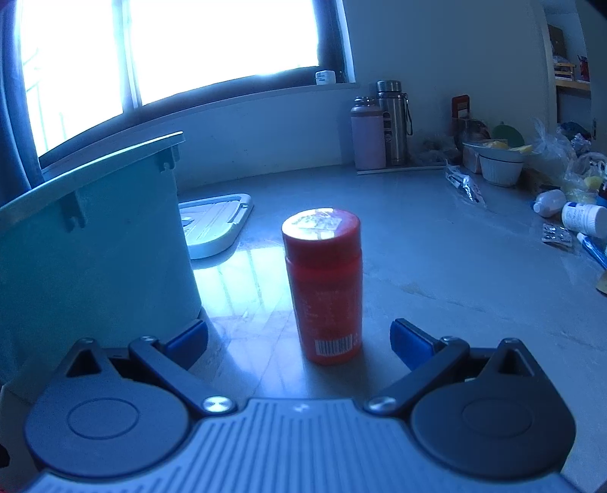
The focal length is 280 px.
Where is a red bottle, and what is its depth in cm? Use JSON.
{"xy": [324, 288], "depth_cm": 16.8}
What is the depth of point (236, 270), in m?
0.35
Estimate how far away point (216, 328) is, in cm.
25.6
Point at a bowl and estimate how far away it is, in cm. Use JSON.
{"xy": [499, 161], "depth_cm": 47.4}
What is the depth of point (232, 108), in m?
0.70
